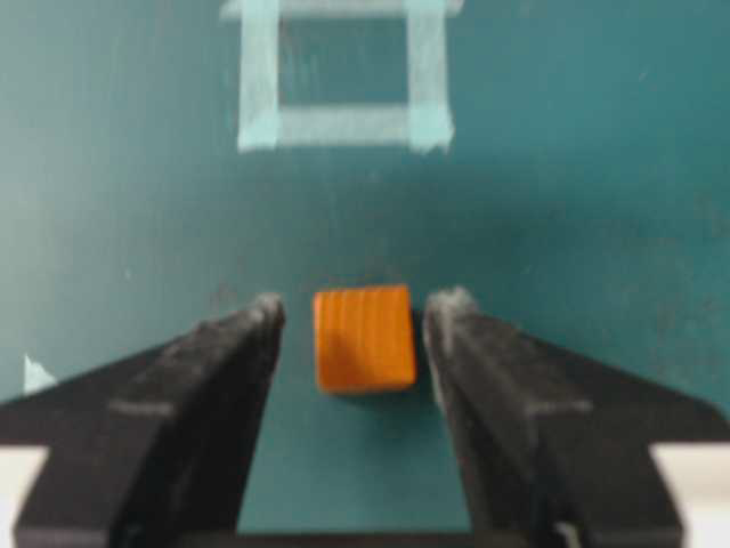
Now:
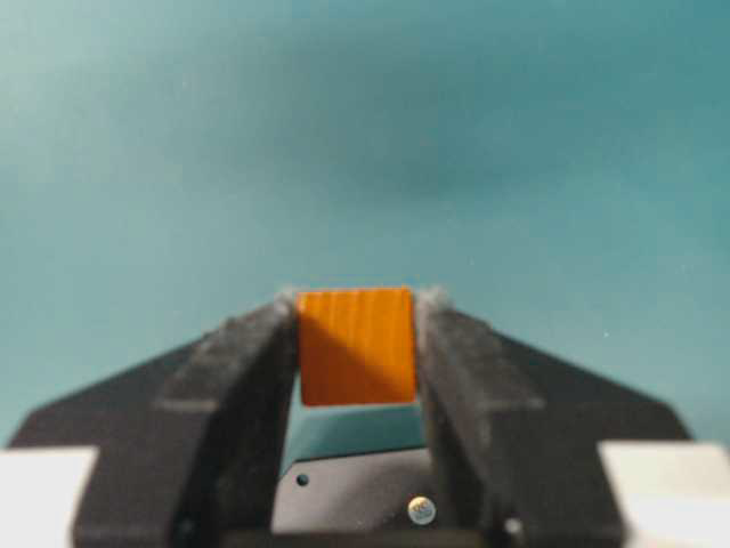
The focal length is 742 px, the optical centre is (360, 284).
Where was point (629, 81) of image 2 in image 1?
out of view
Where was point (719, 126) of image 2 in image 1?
out of view
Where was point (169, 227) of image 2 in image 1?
out of view
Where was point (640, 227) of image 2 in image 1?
out of view
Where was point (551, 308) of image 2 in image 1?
out of view
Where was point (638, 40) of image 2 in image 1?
out of view
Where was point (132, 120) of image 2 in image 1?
out of view
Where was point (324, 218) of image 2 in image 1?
out of view
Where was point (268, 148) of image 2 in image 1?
out of view
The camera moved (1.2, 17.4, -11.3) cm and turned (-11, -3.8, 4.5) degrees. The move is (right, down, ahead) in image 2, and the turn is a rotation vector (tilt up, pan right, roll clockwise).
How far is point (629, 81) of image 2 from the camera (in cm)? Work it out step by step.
In image 1: out of view, so can't triangulate
Depth: about 30.6 cm
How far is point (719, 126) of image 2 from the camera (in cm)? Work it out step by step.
In image 1: out of view, so can't triangulate
Depth: about 30.2 cm
